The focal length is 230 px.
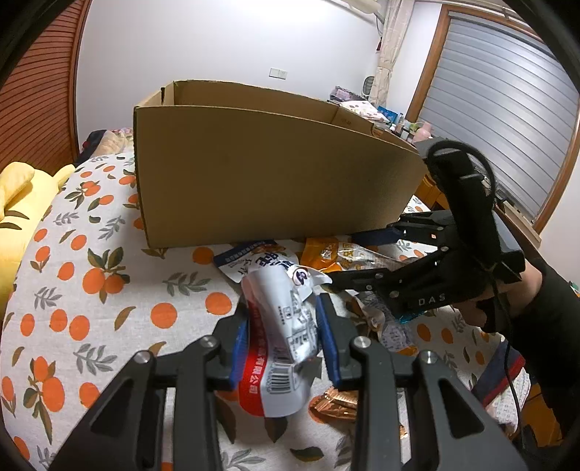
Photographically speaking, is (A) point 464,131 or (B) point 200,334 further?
(A) point 464,131

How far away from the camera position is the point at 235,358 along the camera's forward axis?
7.2 centimetres

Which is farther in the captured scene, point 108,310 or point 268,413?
point 108,310

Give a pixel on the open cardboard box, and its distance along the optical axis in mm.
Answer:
(268,181), 172 mm

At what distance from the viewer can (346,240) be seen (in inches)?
10.31

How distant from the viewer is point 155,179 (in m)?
0.13

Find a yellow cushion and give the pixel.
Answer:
(15, 203)

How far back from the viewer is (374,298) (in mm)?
187

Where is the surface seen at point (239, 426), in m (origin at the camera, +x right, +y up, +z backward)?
(-0.030, -0.113, -0.095)

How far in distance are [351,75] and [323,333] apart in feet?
8.70

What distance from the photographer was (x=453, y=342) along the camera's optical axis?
0.18 meters

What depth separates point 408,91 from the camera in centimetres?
157.8

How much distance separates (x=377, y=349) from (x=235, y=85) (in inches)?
14.89

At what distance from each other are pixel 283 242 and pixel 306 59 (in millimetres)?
2252

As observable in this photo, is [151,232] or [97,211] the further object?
[97,211]

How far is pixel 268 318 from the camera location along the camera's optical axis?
0.09 metres

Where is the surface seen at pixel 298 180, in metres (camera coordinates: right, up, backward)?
(0.007, 0.045, -0.182)

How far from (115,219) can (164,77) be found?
1939 millimetres

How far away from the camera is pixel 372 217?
264 millimetres
